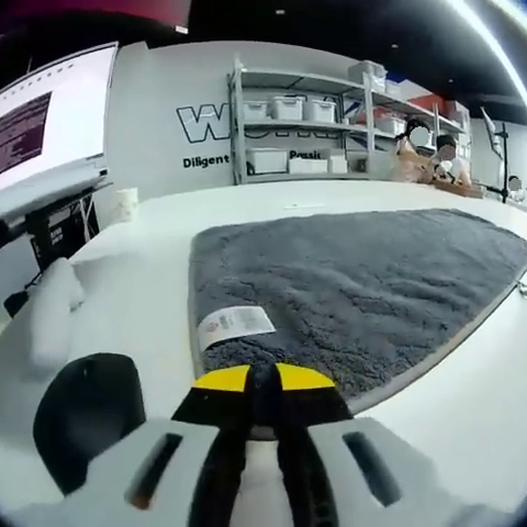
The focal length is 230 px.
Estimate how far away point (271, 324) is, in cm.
15.6
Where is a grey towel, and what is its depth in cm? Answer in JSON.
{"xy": [366, 279], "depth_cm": 20.2}
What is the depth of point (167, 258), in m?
0.287
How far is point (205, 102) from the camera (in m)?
2.156
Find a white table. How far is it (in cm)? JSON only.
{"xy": [152, 275], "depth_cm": 24.5}
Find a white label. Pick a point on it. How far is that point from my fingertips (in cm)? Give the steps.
Where the fingertips would meet: pixel (255, 352), depth ≈ 12.4 cm
White label: pixel (235, 322), depth ≈ 16.0 cm
Ahead = object depth − fingertip depth = 16.0 − 12.4 = 3.6 cm
Right of the fingertips ≈ -1.5 cm
Down from the fingertips ≈ -0.9 cm
Total distance = √(ahead² + right² + down²) = √(3.6² + (-1.5)² + (-0.9)²) = 4.0 cm
